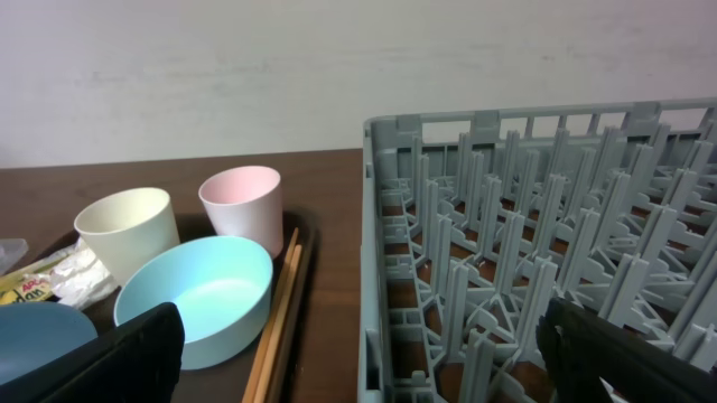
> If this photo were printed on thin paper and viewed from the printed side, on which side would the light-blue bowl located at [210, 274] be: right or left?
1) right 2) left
2) left
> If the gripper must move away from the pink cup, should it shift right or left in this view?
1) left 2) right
2) right
